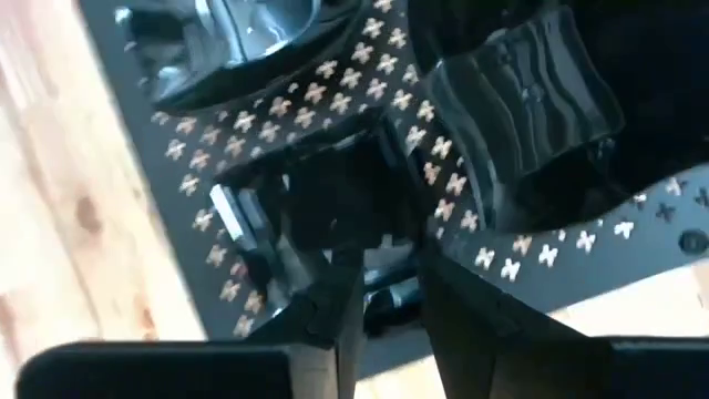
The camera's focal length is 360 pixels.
Question: What's the z-distance of the spot at column 85, row 87 from the camera in cm?
Answer: 31 cm

Question: Depth reading at the spot at column 396, row 257 in cm?
Answer: 14 cm

Question: What's the range from the camera to the spot at column 440, row 116 in cm?
Answer: 14 cm

Question: Which is more close to camera, the spot at column 448, row 300 or the spot at column 541, row 150?
Answer: the spot at column 448, row 300

